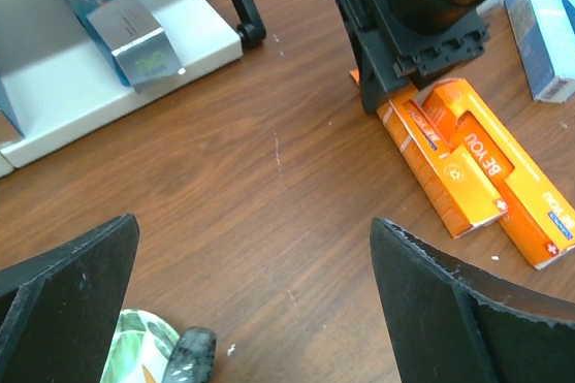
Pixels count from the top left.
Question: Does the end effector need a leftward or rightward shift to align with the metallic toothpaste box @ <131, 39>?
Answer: Left

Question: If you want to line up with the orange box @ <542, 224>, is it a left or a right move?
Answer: Right

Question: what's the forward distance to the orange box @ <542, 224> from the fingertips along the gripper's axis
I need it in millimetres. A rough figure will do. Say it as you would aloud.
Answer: Seventy-six millimetres

